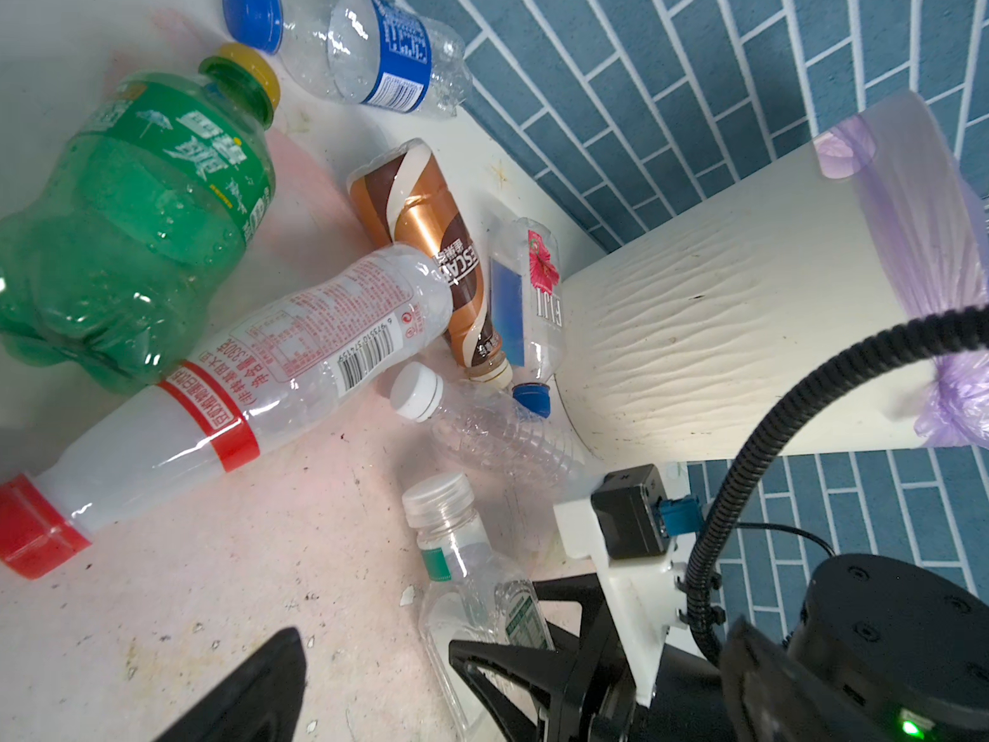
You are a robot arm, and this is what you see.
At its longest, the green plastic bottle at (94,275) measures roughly 15.8 cm.
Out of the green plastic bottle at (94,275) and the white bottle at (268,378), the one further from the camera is the white bottle.
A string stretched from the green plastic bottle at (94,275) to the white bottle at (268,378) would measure 6.0 cm.
